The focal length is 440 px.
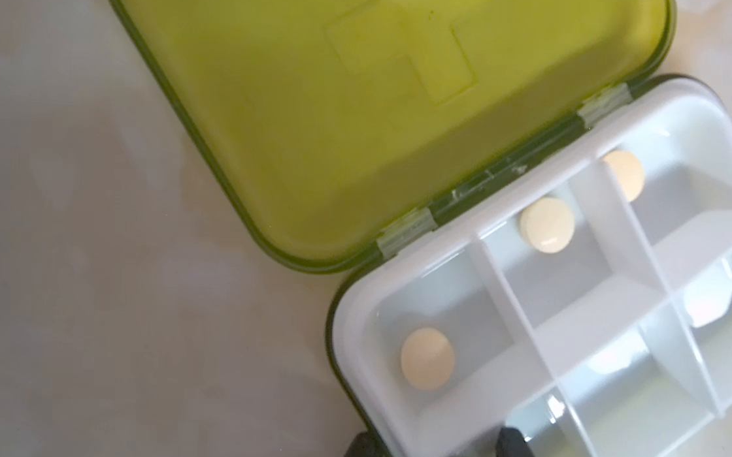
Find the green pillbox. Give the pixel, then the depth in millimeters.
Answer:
(581, 309), 93 millimeters

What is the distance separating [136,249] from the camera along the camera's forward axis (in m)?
0.093

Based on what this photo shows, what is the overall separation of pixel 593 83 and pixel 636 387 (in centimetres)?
6.8

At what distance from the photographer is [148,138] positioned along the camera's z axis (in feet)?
0.298

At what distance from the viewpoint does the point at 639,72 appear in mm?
92

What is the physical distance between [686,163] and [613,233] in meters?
0.026

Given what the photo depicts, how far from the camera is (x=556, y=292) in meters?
0.096

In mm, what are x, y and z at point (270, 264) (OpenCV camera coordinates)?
(-19, 7, 94)

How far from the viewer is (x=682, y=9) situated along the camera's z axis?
9.2cm

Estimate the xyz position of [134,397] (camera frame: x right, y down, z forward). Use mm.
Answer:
(-45, 31, 96)

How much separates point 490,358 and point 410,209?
3.7cm

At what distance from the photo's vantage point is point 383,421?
0.087m

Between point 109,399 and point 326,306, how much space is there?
1.75 inches

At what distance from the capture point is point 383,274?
87 mm

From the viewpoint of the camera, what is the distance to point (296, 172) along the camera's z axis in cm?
9.0
